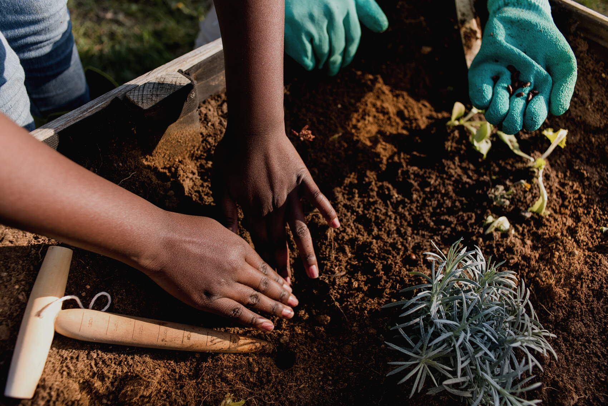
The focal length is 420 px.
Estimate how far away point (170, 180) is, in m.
0.591
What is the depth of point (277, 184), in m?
0.538
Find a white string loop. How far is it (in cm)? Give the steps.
Location: (78, 302)
Opposite edges: (40, 309), (111, 298)
Apparent span = √((111 - 40)² + (309 - 298)²) = 72 px
Actual span ≈ 7.5 cm
Distance from the camera = focal length · actual span / apparent span = 420 · 7.5 / 72 = 43.8 cm
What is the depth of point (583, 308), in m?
0.529
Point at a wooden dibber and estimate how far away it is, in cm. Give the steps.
Location: (97, 328)
Opposite edges: (20, 326), (269, 343)
Apparent span = √((269 - 20)² + (343 - 326)²) = 250 px
Actual span ≈ 27.0 cm
Distance from the camera = focal length · actual span / apparent span = 420 · 27.0 / 250 = 45.4 cm
